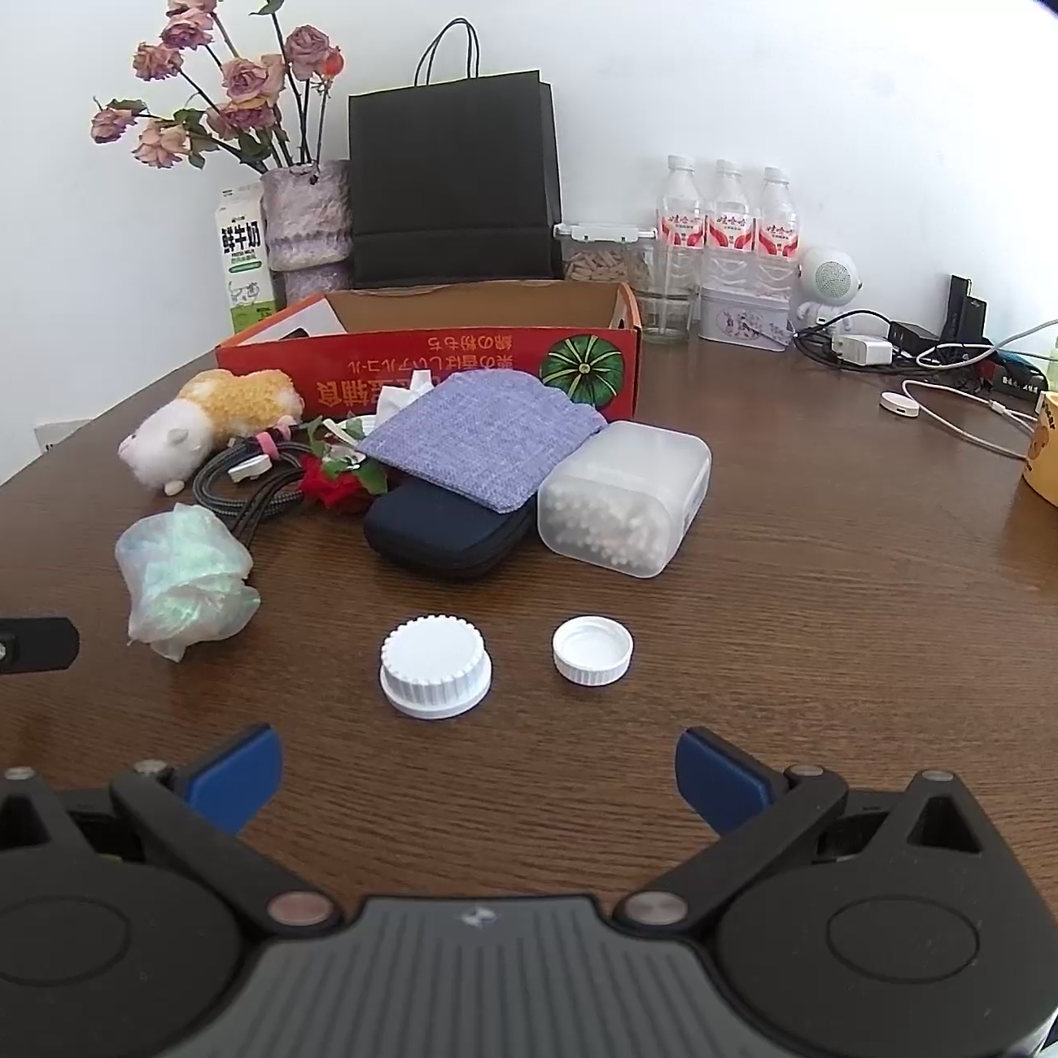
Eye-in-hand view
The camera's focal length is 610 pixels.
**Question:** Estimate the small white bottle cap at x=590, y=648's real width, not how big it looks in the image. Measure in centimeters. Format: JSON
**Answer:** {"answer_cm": 3.0}

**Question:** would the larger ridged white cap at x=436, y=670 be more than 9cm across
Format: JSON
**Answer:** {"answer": false}

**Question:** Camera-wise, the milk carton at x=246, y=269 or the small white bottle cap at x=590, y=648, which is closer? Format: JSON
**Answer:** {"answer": "small white bottle cap"}

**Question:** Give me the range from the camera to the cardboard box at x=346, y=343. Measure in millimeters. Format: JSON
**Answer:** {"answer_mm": 410}

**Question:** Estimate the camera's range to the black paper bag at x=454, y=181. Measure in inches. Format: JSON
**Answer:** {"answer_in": 23.8}

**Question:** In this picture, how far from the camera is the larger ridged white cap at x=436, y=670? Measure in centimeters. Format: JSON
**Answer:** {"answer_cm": 21.1}

